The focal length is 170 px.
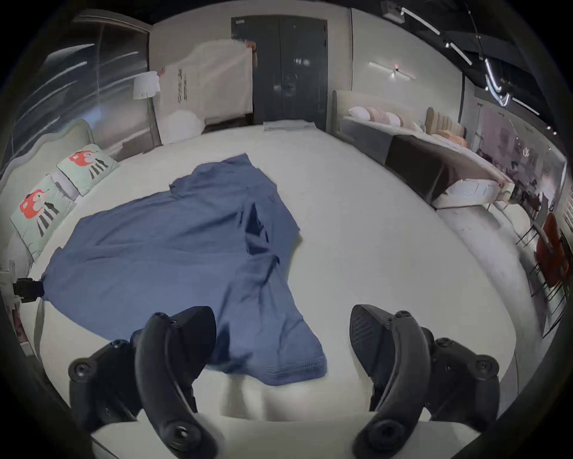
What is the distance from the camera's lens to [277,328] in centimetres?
12.7

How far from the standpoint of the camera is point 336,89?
6.775ft

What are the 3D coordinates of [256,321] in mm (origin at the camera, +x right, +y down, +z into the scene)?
(-26, 80, 135)

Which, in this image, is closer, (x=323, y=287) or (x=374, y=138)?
(x=323, y=287)

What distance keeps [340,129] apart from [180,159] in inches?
99.61

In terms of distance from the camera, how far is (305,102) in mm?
2197

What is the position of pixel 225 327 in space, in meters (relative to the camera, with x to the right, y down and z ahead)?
(-0.054, 0.086, 0.130)

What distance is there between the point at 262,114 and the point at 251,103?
1.228 meters

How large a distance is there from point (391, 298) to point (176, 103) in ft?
9.408

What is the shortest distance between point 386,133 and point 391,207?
1.608m

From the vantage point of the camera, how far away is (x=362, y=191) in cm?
31.1

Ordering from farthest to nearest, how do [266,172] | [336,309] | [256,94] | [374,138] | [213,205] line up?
[256,94]
[374,138]
[266,172]
[213,205]
[336,309]

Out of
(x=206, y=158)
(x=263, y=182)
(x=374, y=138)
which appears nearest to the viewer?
(x=263, y=182)

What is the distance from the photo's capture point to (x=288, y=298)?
15.4 cm

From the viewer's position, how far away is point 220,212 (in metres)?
0.248

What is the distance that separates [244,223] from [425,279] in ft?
0.825

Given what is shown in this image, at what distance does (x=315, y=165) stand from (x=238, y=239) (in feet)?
0.974

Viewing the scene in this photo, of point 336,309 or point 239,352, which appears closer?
point 239,352

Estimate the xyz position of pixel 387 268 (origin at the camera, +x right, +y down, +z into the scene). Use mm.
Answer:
(122, 47, 180)

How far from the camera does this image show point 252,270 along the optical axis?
0.171 meters

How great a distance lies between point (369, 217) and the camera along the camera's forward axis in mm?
251

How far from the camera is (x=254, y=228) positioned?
0.221m
